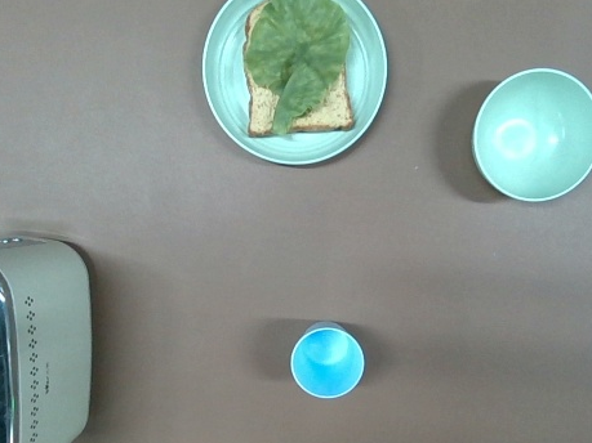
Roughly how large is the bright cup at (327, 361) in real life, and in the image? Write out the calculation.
Real span ≈ 8.4 cm
Endpoints: (301, 388), (352, 337)
Span in the image = √((352 - 301)² + (388 - 337)²) = 72 px
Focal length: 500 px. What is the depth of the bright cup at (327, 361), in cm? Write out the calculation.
Distance = focal length × real span / span in the image = 500 × 8.4 / 72 = 58.3 cm
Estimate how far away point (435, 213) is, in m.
0.586
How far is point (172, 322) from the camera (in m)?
0.605
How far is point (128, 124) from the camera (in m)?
0.569
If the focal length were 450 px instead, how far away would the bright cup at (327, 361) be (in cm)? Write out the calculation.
Distance = focal length × real span / span in the image = 450 × 8.4 / 72 = 52.5 cm
